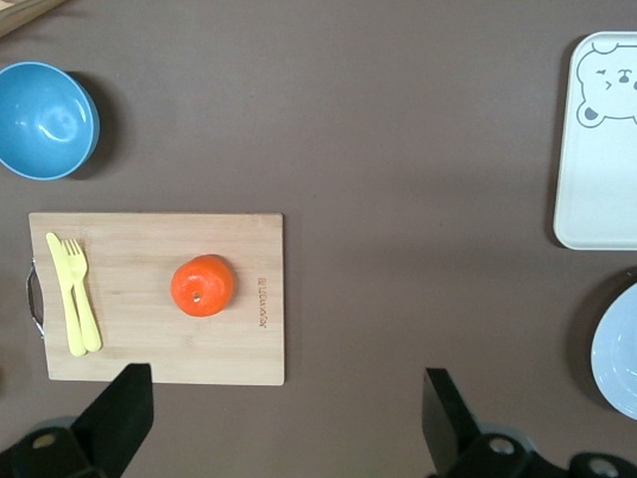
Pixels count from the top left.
Operator: Which side of the frame should the arm head for if it wants to avoid the fruit at 203,282: left or right?
Robot: right
Operator: Does the left side of the frame lie nearer to the tray at 626,165 than the right side does?
Robot: no
